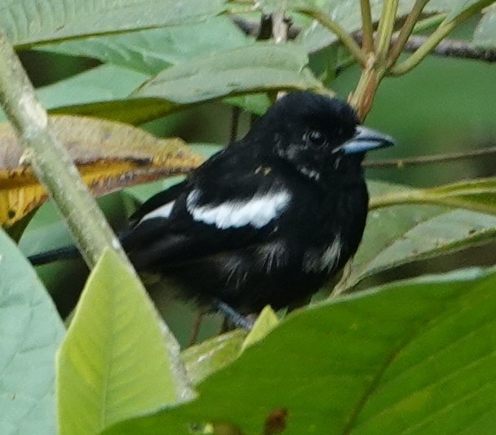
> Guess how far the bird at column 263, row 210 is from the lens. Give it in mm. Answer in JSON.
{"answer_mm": 502}
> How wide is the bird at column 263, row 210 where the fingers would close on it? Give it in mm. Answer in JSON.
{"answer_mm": 58}
